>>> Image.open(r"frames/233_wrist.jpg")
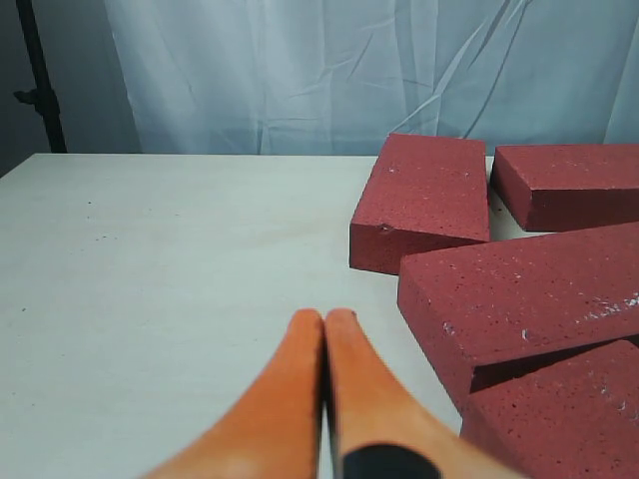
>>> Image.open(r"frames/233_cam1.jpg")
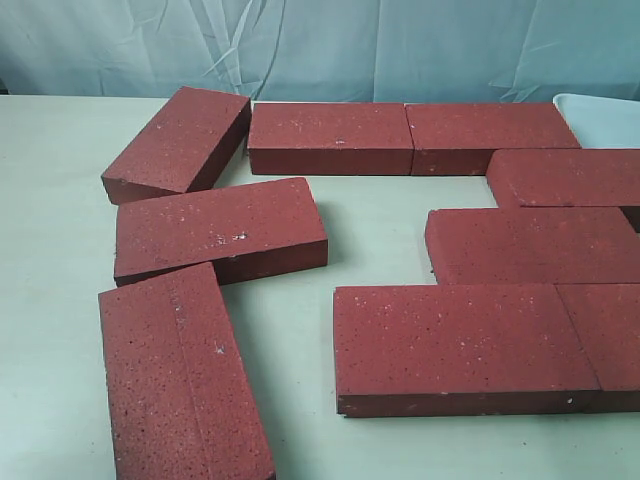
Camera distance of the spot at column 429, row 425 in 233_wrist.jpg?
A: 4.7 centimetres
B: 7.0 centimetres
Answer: B
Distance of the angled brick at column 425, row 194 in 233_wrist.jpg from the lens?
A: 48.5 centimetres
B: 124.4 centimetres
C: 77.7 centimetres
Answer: A
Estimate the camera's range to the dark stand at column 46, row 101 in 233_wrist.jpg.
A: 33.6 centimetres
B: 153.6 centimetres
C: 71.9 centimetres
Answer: C
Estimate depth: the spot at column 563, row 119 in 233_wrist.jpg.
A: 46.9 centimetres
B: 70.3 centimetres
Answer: B
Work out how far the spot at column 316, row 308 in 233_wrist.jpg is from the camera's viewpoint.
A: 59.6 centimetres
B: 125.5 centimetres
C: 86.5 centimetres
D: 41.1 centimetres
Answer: D
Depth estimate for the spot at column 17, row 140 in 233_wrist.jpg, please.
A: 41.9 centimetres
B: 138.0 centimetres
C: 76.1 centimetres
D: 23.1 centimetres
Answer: C
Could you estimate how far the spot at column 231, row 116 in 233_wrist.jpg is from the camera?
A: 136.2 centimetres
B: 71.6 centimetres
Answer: B
